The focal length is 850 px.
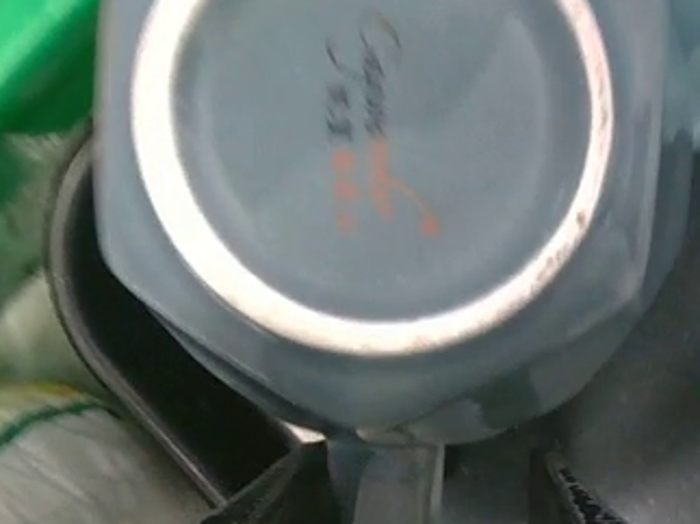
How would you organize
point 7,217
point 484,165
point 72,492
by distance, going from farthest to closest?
point 7,217
point 72,492
point 484,165

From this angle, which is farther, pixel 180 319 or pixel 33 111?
pixel 33 111

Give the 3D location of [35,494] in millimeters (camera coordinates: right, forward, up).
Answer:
(-54, 149, -40)

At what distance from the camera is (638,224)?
0.08 meters

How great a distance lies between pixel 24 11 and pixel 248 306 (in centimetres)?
8.2

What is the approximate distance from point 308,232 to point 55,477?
9.6cm

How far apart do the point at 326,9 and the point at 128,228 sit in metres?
0.03

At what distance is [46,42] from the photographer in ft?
0.48

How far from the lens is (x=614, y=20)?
0.08 m

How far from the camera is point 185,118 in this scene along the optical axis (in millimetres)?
88

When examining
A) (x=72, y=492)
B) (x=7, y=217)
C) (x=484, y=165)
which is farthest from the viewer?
(x=7, y=217)

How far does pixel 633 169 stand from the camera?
8.3 cm

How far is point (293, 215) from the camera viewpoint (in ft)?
0.28

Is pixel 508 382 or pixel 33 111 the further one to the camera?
pixel 33 111

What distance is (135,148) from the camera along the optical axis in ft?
0.29

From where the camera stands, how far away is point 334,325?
8.6 cm

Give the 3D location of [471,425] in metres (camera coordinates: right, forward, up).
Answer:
(0.015, 0.100, -0.020)

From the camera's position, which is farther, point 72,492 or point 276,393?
point 72,492

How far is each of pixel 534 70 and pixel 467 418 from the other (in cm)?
3.9

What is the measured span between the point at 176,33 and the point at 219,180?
15 millimetres

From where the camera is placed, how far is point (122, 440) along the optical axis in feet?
0.61

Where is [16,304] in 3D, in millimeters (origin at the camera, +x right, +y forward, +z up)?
(-78, 211, -11)

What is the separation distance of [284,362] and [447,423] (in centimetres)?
2.1
